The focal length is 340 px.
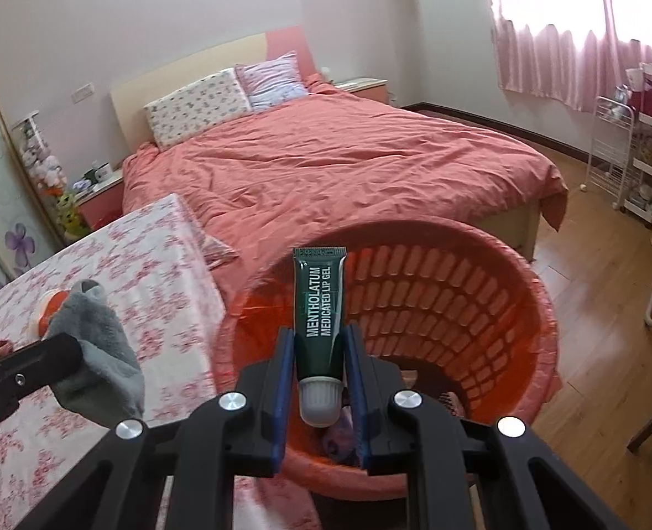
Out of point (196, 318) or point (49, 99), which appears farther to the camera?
point (49, 99)

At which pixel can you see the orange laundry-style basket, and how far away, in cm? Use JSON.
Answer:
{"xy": [515, 315], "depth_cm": 27.0}

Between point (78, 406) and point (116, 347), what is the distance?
0.125 feet

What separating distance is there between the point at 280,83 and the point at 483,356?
90.95 inches

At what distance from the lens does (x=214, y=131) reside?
6.350 feet

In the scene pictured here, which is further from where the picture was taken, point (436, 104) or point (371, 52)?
point (436, 104)

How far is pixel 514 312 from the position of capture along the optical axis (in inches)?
10.69

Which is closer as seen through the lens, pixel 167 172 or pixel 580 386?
pixel 580 386

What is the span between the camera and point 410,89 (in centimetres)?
287.6

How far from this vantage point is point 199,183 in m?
1.276

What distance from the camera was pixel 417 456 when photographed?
0.063 metres

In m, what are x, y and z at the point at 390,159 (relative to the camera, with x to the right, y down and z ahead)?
(0.213, -0.347, 1.075)

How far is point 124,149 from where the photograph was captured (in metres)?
2.074

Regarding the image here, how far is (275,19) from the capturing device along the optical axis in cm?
207.2

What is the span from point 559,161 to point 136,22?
308.1 centimetres

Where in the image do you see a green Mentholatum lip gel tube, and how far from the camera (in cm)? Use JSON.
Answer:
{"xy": [320, 306], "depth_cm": 13.4}

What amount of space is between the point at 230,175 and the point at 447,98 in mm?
2316

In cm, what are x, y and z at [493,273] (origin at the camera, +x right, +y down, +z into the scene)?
(16.1, 0.9, 30.0)

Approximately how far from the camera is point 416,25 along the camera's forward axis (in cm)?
247.2
